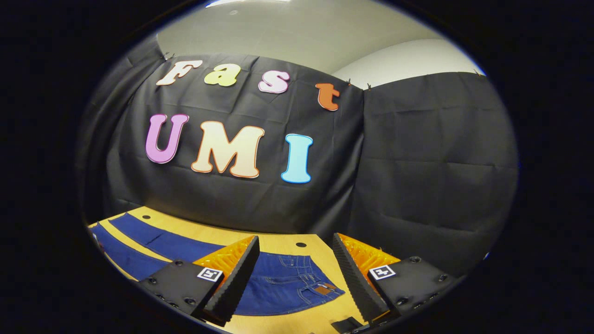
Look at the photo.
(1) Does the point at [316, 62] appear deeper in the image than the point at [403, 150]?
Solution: yep
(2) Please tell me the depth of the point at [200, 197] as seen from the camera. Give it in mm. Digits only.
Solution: 616
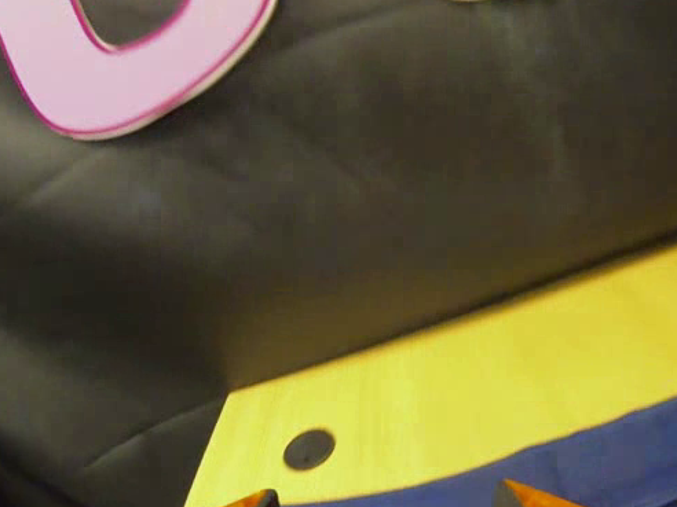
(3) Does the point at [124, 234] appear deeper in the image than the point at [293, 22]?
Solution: yep
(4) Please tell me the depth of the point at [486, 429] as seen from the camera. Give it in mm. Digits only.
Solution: 307
